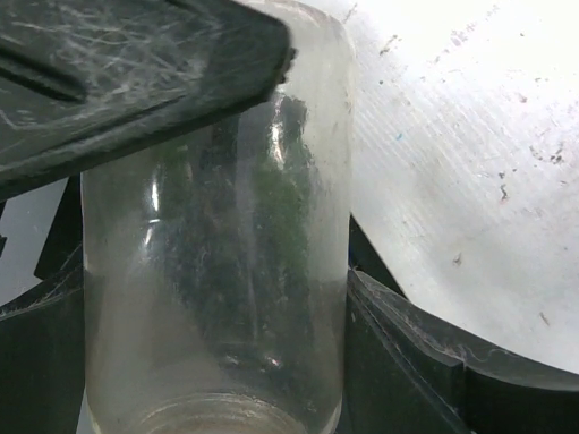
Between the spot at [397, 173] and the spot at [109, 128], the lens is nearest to the spot at [109, 128].
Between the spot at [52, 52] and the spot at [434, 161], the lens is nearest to the spot at [52, 52].
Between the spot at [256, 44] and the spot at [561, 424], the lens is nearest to the spot at [561, 424].
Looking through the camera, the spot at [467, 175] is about twenty-eight centimetres away.
